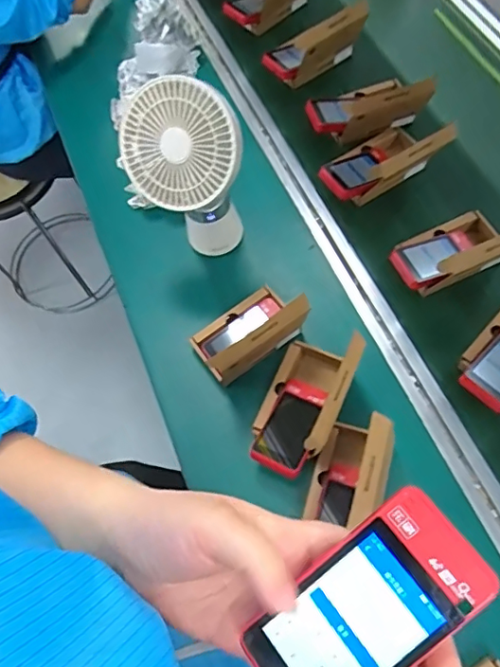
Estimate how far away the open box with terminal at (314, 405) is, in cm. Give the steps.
Endpoints: (356, 331), (288, 479)
Physical span: about 19.3 cm
Span in the image = sqrt((356 - 288)^2 + (479 - 331)^2) = 163 px
Focal length: about 540 px
Distance = focal length * physical span / span in the image = 540 * 19.3 / 163 = 63.9 cm
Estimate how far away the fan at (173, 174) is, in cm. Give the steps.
Endpoints: (196, 78), (196, 252)
Physical span: about 22.8 cm
Span in the image = 252 - 78 = 174 px
Distance = focal length * physical span / span in the image = 540 * 22.8 / 174 = 70.8 cm
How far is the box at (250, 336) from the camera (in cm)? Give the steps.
Endpoints: (205, 366), (304, 294)
Physical span: about 15.7 cm
Span in the image = sqrt((304 - 205)^2 + (366 - 294)^2) = 122 px
Distance = focal length * physical span / span in the image = 540 * 15.7 / 122 = 69.5 cm
